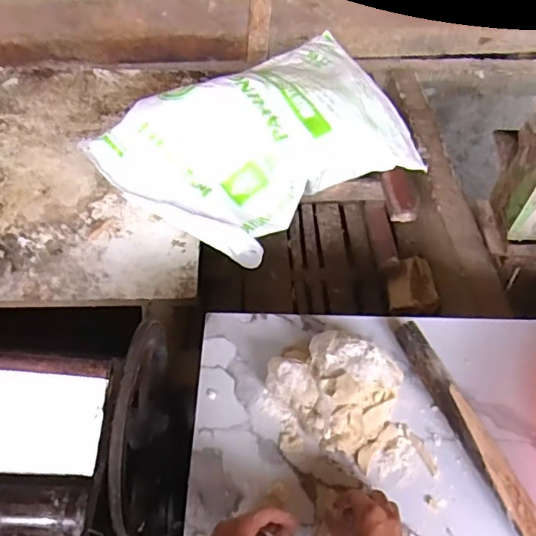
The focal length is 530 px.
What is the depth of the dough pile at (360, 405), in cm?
67.7
